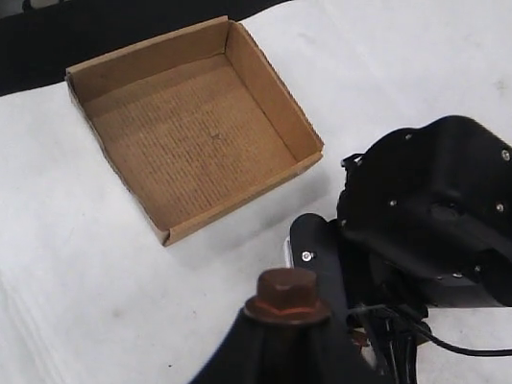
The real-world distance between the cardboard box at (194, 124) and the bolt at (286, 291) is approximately 34.2 cm.
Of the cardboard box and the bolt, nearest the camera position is the bolt.
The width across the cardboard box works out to 16.5 cm.
